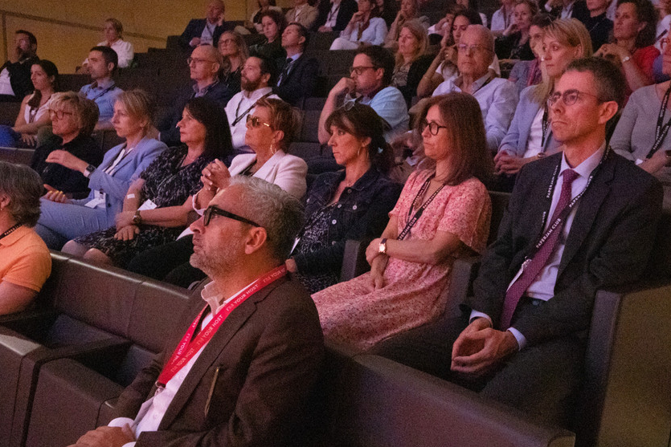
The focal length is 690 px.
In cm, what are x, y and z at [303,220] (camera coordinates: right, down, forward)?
(-7, -1, 155)

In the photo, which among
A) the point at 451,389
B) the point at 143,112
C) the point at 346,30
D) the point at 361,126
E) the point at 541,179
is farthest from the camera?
the point at 346,30

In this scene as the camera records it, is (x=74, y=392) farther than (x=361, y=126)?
No

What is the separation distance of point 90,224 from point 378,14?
4.06m

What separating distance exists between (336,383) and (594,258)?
74cm

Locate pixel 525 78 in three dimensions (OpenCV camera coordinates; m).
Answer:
(0.90, -0.69, 3.23)

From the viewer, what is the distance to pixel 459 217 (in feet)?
6.69

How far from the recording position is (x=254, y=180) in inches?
60.8

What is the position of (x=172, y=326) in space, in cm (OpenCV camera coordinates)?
(-47, 30, 207)

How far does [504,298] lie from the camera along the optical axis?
6.02 feet

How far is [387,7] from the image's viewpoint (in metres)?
6.93

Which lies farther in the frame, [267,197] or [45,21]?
[45,21]

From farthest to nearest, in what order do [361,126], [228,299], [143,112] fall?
[143,112] > [361,126] > [228,299]

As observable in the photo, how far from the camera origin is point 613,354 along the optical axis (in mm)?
1548

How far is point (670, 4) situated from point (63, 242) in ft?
10.7

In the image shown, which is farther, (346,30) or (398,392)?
(346,30)

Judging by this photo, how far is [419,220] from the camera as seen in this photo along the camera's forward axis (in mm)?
2141

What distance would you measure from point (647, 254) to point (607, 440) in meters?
0.48

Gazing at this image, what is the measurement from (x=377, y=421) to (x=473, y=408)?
0.24 meters

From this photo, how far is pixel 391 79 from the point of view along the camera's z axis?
3.65m

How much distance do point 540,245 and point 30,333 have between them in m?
1.72

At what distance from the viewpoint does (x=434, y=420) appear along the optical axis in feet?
3.99

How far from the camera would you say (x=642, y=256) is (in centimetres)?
168
